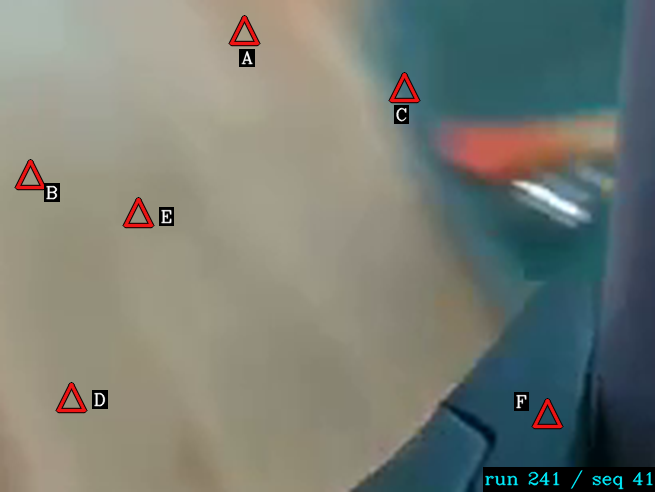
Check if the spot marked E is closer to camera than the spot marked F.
Nope
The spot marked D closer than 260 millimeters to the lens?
Nope
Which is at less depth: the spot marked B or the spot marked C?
spot marked C
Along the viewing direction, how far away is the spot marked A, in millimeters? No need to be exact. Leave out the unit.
388
